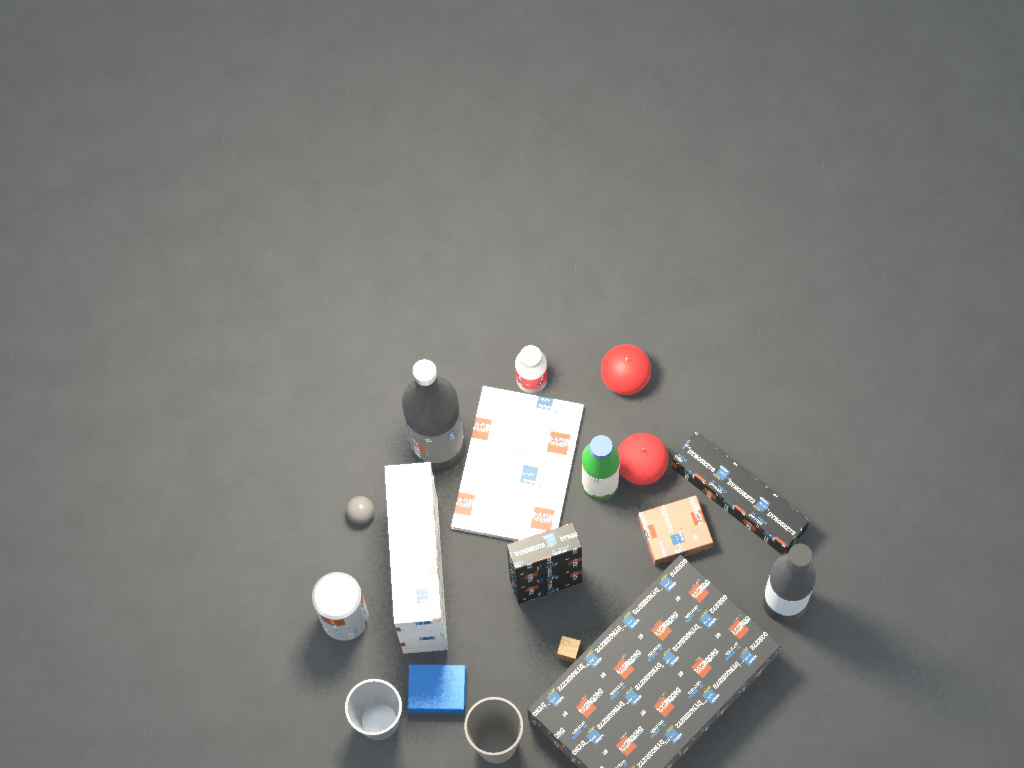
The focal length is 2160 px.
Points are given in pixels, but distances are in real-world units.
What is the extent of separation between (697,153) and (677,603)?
2.353 feet

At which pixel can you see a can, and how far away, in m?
[340,606], 2.891 m

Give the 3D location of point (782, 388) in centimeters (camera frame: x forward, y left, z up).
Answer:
(311.5, -38.9, -0.6)

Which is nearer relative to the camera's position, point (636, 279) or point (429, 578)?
point (429, 578)

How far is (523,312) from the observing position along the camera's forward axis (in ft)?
10.396

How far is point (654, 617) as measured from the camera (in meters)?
2.939

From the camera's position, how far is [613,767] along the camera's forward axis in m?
2.867

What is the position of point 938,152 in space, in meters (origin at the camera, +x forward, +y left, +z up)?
(3.243, -0.639, 0.347)

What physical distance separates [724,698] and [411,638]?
1.402ft

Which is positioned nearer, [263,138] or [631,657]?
[631,657]

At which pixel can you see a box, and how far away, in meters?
(437, 688), 2.948 meters

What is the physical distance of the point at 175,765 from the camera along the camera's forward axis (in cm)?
294.4

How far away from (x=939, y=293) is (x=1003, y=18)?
476 millimetres

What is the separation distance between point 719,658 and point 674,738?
12.5cm

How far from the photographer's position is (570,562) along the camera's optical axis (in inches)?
114.37

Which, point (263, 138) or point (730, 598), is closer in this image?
point (730, 598)

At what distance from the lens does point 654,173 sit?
324.4cm

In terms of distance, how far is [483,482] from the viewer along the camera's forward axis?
306.3 centimetres

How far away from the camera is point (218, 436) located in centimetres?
311.3
